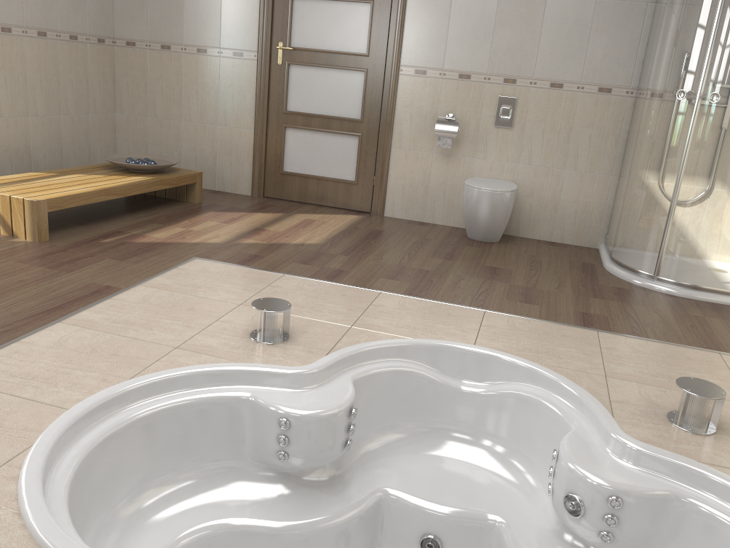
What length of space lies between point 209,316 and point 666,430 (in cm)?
171

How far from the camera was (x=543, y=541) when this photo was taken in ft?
6.81

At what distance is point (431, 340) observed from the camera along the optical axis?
2530 mm

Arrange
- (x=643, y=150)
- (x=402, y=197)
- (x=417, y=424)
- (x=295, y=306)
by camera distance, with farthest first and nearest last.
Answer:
(x=402, y=197) > (x=643, y=150) > (x=295, y=306) > (x=417, y=424)

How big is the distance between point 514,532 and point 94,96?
4358 mm

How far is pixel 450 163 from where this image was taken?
14.9 ft

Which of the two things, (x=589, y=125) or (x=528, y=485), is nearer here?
(x=528, y=485)

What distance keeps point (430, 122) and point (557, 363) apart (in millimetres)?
2478

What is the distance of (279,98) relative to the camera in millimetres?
4776

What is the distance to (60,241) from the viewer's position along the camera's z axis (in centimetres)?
339

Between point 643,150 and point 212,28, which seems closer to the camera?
point 643,150

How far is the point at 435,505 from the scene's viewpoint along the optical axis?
2221mm

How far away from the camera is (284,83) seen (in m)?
4.74

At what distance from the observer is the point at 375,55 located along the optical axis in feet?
14.8

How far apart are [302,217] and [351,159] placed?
63 centimetres

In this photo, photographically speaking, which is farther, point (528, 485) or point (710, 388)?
point (528, 485)

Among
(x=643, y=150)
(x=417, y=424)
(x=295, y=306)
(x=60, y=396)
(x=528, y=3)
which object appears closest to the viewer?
(x=60, y=396)

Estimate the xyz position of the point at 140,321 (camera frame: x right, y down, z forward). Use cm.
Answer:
(-86, 18, 249)

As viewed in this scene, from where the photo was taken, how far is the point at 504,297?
3.20 m

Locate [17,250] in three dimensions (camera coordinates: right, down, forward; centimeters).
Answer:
(-171, -12, 319)

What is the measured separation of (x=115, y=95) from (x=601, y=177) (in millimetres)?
3732

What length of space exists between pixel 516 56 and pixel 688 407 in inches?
113

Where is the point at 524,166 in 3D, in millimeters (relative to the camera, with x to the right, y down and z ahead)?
(1091, -735, 4413)
